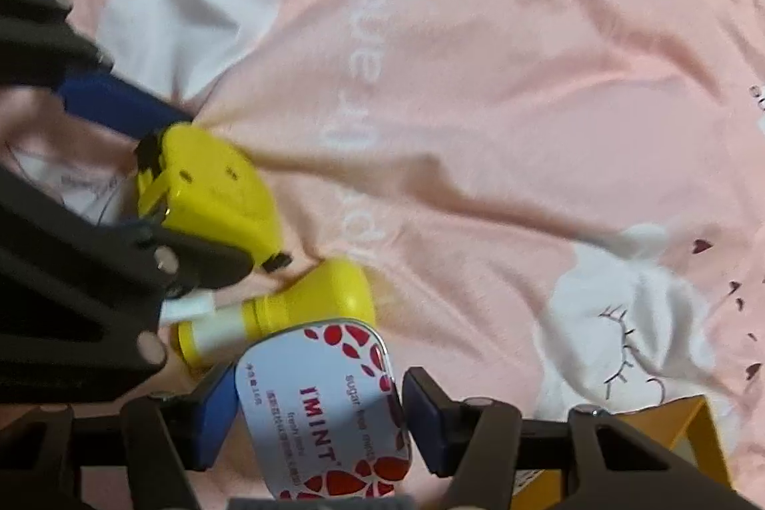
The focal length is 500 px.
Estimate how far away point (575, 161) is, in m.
0.238
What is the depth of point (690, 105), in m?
0.264
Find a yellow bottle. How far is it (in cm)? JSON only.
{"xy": [336, 289], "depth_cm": 20.4}
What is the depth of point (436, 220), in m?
0.237
